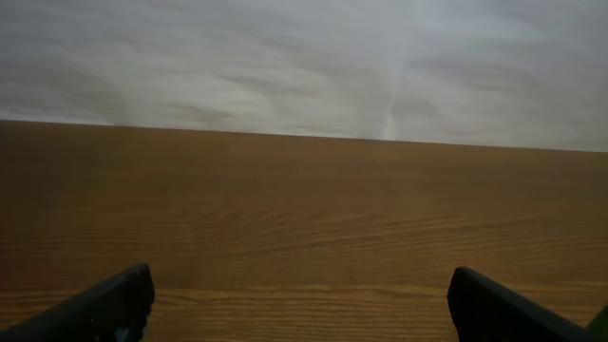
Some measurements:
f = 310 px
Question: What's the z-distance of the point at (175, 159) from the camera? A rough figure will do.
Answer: The distance between the lens and the point at (175, 159) is 51 cm.

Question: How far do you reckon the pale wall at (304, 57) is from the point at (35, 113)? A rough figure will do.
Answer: Measured in 3D, the distance from the pale wall at (304, 57) to the point at (35, 113) is 51 cm.

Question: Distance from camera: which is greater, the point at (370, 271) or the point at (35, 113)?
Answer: Given the point at (370, 271) and the point at (35, 113), the farther one from the lens is the point at (35, 113).

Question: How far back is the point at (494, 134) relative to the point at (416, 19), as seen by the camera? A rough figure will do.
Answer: The distance from the camera to the point at (494, 134) exceeds that to the point at (416, 19) by 14 cm.

